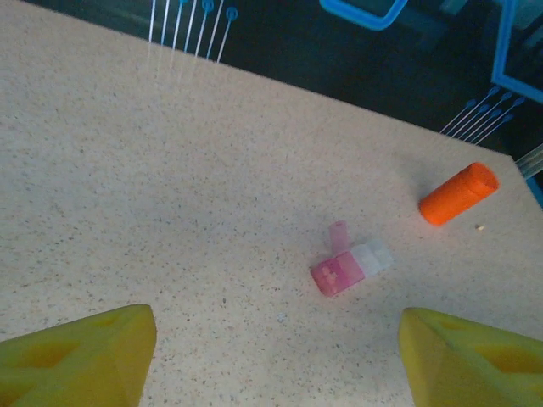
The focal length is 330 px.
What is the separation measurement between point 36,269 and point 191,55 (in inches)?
15.78

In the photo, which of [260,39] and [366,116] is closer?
[260,39]

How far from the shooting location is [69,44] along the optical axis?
455mm

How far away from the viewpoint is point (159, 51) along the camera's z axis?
520 mm

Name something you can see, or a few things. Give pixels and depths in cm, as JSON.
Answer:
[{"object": "tiny pink vial", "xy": [348, 267], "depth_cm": 40.2}, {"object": "orange bottle", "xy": [458, 193], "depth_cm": 48.9}]

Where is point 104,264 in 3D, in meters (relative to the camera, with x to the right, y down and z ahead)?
(-0.162, 0.059, 0.319)

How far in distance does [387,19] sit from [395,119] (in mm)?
218

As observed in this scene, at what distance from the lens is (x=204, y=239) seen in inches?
14.72

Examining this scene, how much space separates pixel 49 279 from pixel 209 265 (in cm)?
14.7

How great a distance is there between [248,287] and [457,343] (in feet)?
1.010

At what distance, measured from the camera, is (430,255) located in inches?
19.72

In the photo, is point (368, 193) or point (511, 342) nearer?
point (511, 342)

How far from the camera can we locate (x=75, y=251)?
31.5 centimetres

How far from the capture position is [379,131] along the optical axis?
0.637 metres

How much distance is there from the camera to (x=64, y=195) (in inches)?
13.38

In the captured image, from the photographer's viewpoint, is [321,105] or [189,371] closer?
[189,371]

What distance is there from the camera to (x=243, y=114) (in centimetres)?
51.3

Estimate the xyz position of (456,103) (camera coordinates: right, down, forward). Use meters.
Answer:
(0.372, -0.202, 0.659)
